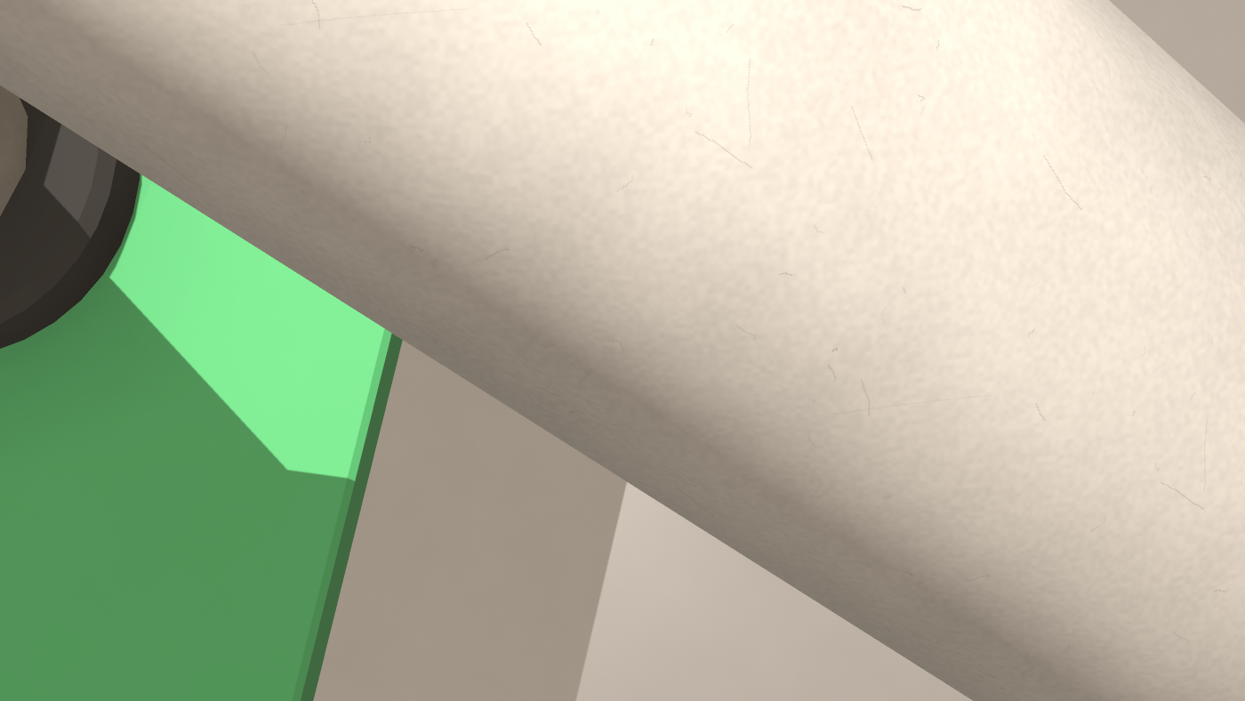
pixel 718,390–pixel 77,183 distance (meters): 0.419
farther target (pixel 169,671, pixel 93,54): pixel 169,671
range to pixel 718,390 (meters): 0.177
